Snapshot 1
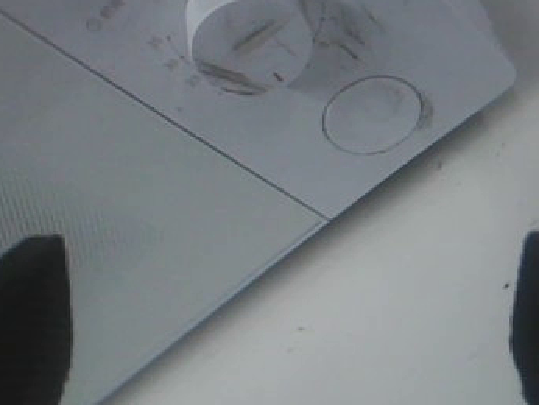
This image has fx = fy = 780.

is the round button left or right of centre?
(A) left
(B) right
B
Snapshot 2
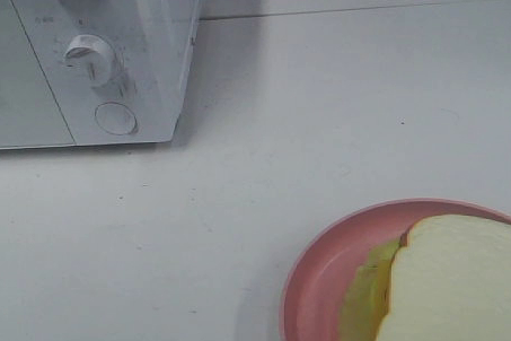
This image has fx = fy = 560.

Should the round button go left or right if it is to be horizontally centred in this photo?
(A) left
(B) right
B
